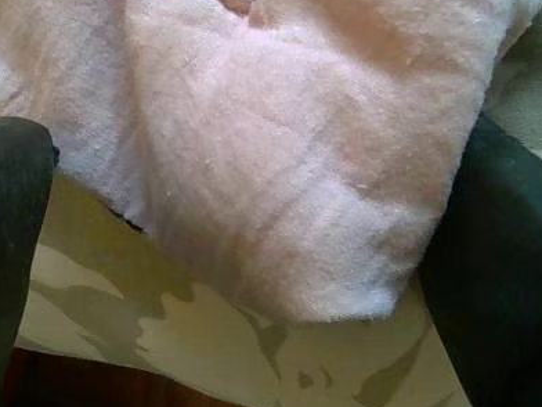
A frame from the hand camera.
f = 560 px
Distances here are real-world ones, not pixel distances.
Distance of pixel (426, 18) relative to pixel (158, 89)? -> approximately 0.039m
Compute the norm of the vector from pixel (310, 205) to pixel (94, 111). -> approximately 0.045m
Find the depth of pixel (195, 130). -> approximately 0.079m
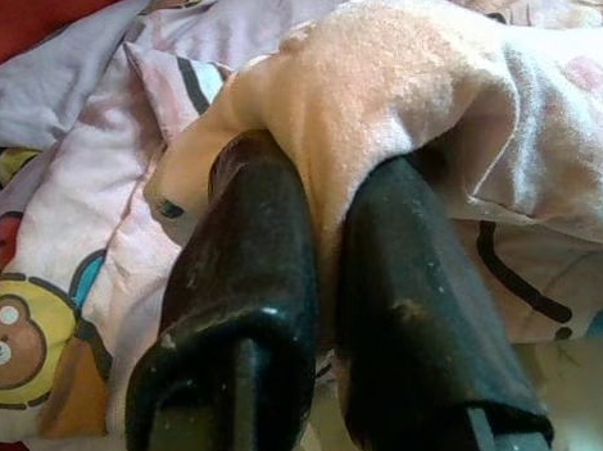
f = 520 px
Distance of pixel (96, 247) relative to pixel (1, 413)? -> approximately 0.076m
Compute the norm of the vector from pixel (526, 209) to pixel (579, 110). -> approximately 0.019m
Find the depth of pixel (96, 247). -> approximately 0.209m
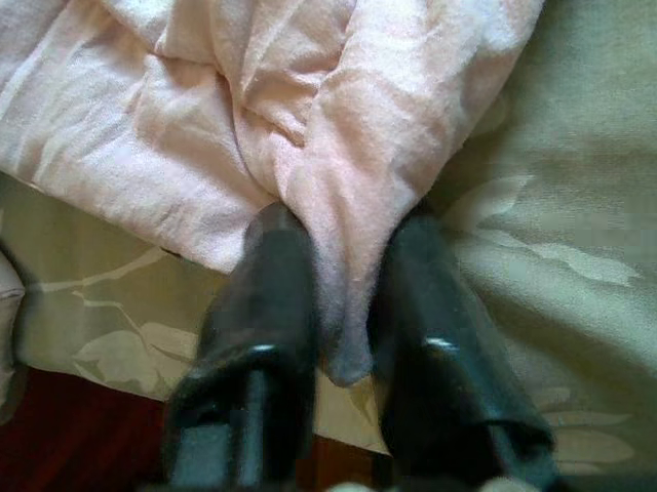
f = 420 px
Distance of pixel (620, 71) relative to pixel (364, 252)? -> approximately 0.060m
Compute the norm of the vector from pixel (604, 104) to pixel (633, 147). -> approximately 0.010m
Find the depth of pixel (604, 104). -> approximately 0.079m
